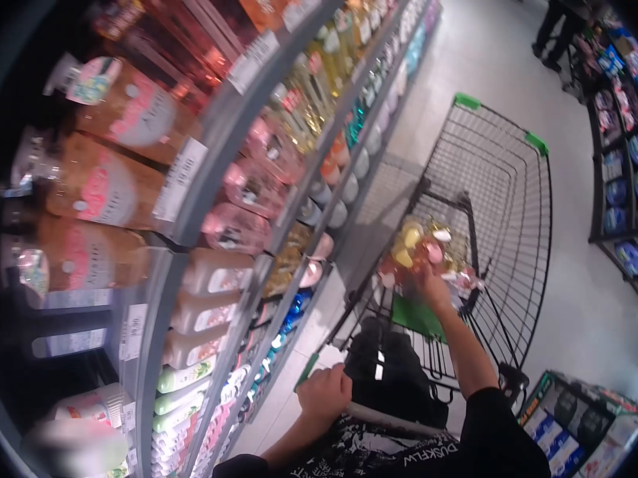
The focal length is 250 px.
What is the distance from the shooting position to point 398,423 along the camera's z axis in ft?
1.113

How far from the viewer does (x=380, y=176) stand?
4.224 feet

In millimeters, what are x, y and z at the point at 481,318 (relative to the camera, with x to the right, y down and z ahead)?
(561, 271, 678)

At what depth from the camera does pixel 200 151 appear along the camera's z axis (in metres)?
0.253

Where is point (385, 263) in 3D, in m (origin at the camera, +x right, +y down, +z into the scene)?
(0.209, 0.077, 0.750)

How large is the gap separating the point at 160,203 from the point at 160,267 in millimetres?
87

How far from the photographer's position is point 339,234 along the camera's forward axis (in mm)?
1190

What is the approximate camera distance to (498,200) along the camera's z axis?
739 millimetres

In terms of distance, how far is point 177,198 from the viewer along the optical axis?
0.835 feet

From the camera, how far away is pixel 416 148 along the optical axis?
1.296m

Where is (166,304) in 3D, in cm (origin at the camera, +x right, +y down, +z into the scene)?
(-21.5, 9.2, 28.7)

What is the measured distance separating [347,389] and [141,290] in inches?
14.51

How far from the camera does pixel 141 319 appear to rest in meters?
0.259

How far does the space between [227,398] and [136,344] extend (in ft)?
2.501

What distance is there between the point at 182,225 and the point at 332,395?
1.088 ft

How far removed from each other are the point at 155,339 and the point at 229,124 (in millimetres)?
314

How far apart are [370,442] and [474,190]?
2.847 ft

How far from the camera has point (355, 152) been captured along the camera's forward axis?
0.918 m
